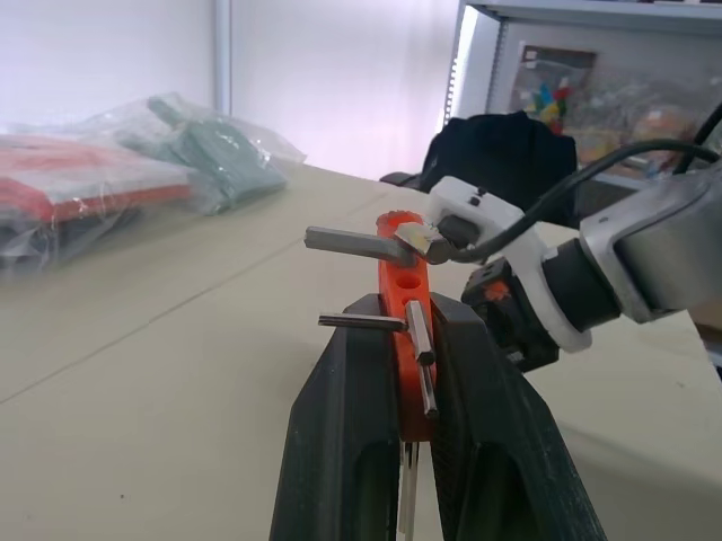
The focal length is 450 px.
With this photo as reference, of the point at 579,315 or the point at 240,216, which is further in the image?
the point at 240,216

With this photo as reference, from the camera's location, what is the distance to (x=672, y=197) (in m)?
0.19

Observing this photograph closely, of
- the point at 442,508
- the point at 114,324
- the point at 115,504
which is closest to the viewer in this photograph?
the point at 442,508

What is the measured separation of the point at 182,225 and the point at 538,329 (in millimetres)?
365

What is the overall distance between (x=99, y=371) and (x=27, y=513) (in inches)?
3.49

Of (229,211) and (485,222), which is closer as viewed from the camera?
(485,222)

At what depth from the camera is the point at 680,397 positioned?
0.30m

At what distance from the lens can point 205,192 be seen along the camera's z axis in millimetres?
464

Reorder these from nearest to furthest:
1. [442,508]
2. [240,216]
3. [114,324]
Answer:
[442,508]
[114,324]
[240,216]

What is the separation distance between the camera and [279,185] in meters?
0.58

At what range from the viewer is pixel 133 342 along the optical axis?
28.0cm

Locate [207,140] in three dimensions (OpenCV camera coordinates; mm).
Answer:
(-177, -152, 508)

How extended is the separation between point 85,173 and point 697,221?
1.344 ft

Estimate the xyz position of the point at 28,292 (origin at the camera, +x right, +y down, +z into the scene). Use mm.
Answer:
(-240, 15, 316)

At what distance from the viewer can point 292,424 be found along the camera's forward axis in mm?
63

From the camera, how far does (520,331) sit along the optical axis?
21.6 centimetres

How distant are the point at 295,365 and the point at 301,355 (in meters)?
0.01

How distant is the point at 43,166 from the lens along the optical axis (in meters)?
0.35

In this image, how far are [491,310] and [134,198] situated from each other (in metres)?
0.31

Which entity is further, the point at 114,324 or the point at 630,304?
the point at 114,324

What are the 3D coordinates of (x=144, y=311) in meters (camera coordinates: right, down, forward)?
(-0.153, 0.028, 0.313)

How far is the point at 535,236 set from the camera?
21.9 cm

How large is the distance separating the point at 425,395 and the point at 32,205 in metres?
0.34
